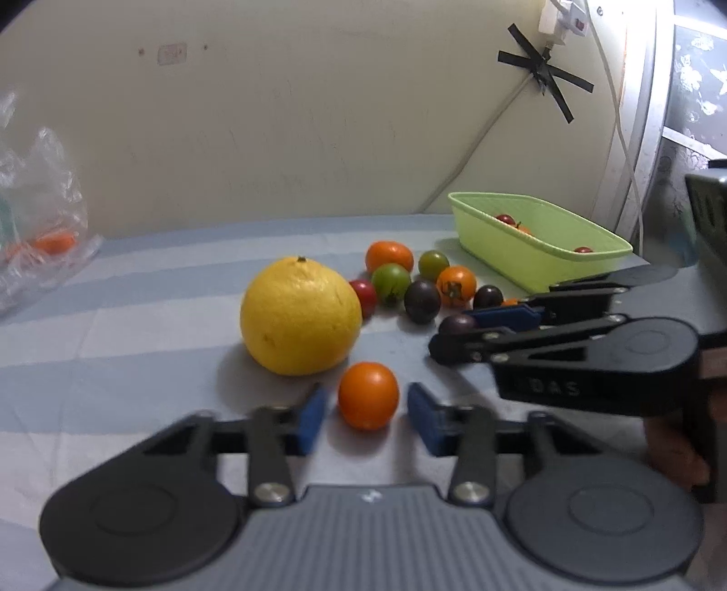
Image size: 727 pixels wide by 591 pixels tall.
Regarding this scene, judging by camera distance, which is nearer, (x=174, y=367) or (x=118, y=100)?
(x=174, y=367)

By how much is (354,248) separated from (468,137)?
258 mm

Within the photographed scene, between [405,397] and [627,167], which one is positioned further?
[627,167]

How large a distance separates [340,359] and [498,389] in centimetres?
8.1

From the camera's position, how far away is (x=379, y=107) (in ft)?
1.179

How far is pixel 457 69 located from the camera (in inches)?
13.84

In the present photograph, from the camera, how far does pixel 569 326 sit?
0.430 feet

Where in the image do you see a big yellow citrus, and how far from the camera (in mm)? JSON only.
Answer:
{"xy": [300, 316], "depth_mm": 156}

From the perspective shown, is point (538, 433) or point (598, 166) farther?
point (598, 166)

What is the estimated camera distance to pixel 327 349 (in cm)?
16.3

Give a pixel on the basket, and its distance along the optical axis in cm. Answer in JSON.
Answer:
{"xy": [541, 264], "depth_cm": 25.3}

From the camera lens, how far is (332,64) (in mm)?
309

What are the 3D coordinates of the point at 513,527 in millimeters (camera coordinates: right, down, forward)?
(25, 38, 47)

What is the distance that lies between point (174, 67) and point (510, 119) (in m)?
0.455

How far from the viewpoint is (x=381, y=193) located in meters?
0.433

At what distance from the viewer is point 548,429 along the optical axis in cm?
8.5

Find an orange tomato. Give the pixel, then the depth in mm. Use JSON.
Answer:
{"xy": [368, 396], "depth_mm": 139}

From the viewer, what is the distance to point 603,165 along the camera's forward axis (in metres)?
0.526

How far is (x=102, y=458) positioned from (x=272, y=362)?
106 mm

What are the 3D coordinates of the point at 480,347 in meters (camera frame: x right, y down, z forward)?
(0.053, 0.017, 0.158)
